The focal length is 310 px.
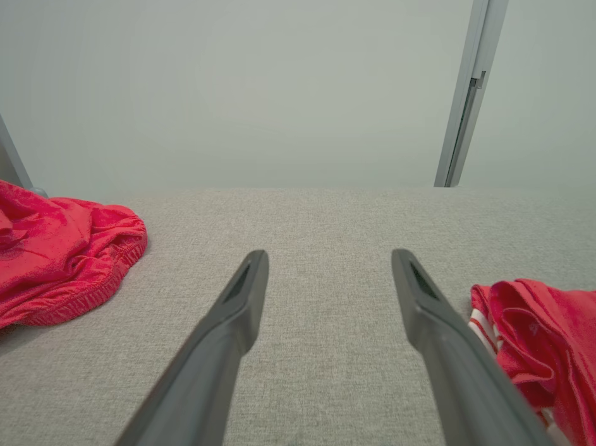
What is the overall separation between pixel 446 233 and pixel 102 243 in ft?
1.050

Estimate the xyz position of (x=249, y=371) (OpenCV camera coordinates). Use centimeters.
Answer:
(-3.0, 9.3, 19.3)

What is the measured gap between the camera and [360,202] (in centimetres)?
39.6

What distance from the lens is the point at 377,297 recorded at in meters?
0.237

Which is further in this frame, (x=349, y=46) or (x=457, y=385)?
(x=349, y=46)

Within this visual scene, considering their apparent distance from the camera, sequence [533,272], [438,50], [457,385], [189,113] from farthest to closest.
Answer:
[189,113] > [438,50] > [533,272] > [457,385]

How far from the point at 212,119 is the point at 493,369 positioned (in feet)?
2.382

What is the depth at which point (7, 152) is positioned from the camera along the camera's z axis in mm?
766

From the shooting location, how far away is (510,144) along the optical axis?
27.07 inches

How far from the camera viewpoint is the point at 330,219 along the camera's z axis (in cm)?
35.2

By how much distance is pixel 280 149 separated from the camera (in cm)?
72.5

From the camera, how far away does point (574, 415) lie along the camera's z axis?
0.117m

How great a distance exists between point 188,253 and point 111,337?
100 millimetres

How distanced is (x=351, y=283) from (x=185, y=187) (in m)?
0.628

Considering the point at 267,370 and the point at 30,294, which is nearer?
the point at 267,370

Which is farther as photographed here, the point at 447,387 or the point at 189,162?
the point at 189,162

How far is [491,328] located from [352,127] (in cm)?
57.8

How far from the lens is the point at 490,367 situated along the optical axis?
0.187ft

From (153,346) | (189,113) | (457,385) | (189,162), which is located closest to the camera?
(457,385)

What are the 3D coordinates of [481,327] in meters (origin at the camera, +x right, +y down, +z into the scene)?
(0.122, 0.070, 0.190)

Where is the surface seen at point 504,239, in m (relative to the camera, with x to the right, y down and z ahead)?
(0.214, 0.017, 0.296)

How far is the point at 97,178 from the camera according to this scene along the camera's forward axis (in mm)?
790

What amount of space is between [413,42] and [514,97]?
26.4 cm
